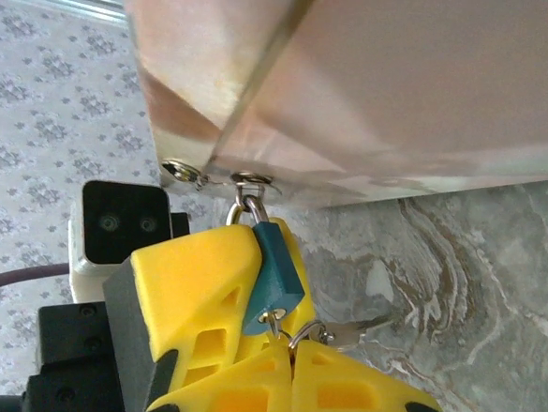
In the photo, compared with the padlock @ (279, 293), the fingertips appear lower.
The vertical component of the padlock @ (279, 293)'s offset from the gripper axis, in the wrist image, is 0.6in up.
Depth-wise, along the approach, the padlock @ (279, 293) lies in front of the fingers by 0.4in.
